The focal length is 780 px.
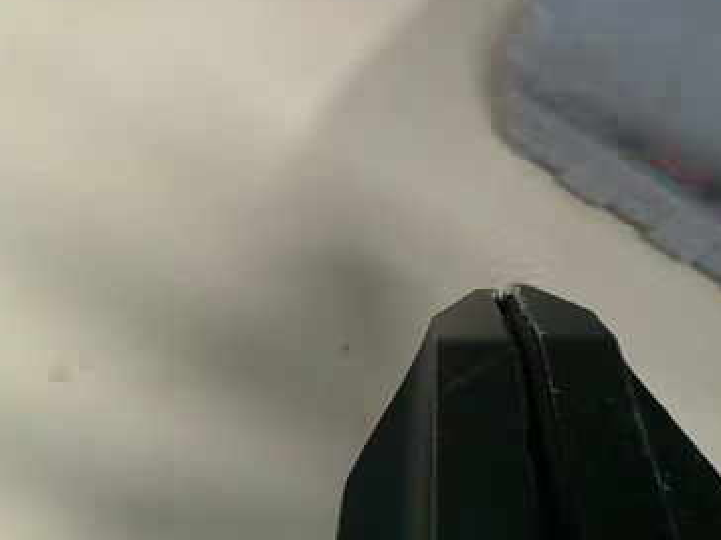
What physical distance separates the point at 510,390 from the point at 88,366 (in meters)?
0.10

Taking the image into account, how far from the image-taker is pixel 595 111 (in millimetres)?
168

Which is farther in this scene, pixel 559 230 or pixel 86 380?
pixel 559 230

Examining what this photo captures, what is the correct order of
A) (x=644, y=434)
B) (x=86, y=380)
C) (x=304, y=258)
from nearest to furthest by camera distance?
(x=644, y=434), (x=86, y=380), (x=304, y=258)

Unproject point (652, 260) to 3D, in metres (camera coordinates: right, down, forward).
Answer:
(0.069, -0.002, 0.179)

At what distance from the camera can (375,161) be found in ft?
0.58

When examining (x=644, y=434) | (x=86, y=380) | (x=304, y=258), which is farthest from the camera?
(x=304, y=258)

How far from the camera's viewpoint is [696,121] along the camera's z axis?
16.0 centimetres

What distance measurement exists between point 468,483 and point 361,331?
3.87 inches

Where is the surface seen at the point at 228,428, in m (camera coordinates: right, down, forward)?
(-0.023, 0.029, 0.144)

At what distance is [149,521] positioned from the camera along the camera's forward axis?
0.13 meters

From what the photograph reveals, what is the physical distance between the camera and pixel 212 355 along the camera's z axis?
0.491 feet

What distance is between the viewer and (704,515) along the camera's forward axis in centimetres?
6.0

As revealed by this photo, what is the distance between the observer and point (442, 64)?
0.19 metres

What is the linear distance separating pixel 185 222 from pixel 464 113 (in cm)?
7.1

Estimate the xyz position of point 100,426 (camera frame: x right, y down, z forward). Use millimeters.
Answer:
(-45, 27, 139)

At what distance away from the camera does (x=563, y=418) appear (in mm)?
65

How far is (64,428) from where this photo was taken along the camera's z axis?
13.8 centimetres

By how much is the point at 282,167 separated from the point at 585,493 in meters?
0.12

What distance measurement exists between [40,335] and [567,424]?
4.32 inches

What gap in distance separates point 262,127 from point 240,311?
45mm

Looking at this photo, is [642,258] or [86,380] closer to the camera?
[86,380]

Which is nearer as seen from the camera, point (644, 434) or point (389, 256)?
point (644, 434)
